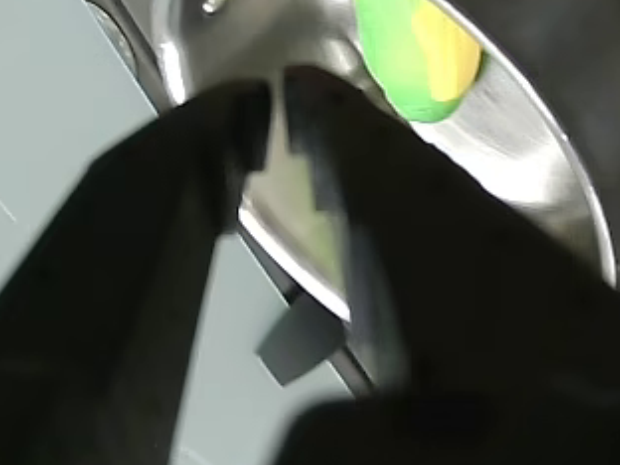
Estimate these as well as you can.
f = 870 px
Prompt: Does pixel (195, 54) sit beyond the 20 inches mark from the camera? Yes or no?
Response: no

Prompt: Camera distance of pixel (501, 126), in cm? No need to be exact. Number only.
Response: 38

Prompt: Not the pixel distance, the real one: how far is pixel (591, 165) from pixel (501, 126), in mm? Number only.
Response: 157

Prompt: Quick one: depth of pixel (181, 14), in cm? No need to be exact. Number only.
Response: 34

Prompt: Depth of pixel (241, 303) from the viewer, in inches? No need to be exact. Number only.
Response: 25

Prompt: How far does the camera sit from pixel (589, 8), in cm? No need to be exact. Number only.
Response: 25

